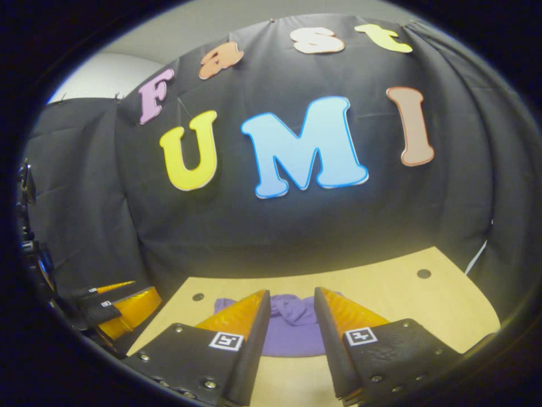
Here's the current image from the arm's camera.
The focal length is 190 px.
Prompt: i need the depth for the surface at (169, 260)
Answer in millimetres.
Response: 826 millimetres, roughly.

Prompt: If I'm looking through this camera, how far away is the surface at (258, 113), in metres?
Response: Around 0.513 metres.

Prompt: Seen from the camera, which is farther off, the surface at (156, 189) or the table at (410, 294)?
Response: Farther: the surface at (156, 189)

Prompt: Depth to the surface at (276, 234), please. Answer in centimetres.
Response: 63.8 centimetres.

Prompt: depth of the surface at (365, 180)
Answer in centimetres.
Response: Somewhere near 51.5 centimetres.

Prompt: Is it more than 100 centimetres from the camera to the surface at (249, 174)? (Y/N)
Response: N

